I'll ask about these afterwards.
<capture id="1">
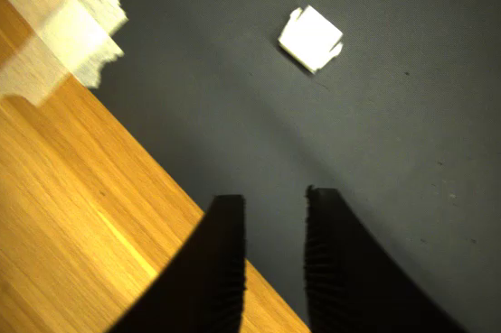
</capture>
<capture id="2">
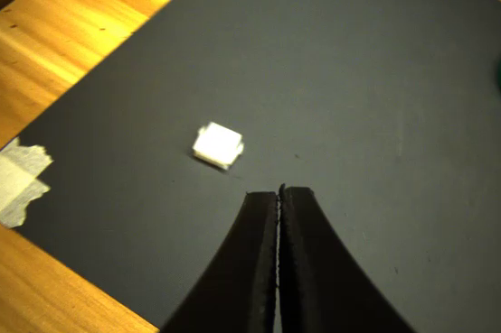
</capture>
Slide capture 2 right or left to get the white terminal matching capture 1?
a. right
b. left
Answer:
a.
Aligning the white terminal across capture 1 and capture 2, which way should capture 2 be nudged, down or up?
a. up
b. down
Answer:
a.
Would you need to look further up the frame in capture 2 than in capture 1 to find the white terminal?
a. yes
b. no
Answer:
b.
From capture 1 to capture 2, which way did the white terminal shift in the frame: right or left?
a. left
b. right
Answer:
a.
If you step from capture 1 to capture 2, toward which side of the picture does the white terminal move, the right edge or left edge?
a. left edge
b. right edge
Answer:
a.
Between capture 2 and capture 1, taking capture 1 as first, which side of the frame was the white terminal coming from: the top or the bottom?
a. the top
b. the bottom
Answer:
a.
